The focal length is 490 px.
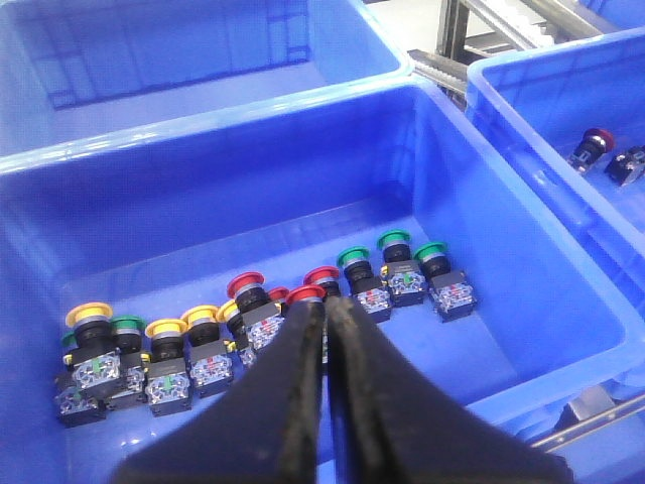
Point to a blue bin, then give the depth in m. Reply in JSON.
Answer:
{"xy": [524, 253], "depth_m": 0.406}

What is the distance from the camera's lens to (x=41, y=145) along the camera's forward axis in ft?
1.995

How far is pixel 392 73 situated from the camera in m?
0.510

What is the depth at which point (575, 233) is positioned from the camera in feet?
1.351

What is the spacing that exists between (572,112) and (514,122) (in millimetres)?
218

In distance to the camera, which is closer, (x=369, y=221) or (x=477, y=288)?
(x=477, y=288)

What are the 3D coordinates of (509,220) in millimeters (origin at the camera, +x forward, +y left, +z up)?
(415, -155, -1)

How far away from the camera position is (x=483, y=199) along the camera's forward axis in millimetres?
443

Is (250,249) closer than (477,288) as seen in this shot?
No

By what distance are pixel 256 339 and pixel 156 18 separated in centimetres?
48.6

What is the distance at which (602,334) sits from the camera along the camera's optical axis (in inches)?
13.63

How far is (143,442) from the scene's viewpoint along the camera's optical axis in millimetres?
426

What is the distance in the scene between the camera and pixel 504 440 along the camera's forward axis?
0.208 ft

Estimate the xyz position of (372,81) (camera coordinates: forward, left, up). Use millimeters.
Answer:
(500, -49, 140)

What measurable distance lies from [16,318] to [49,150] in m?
0.142

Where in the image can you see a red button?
(304, 294)

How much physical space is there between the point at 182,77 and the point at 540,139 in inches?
20.90

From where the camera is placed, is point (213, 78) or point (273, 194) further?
point (213, 78)

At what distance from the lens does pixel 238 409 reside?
0.073m
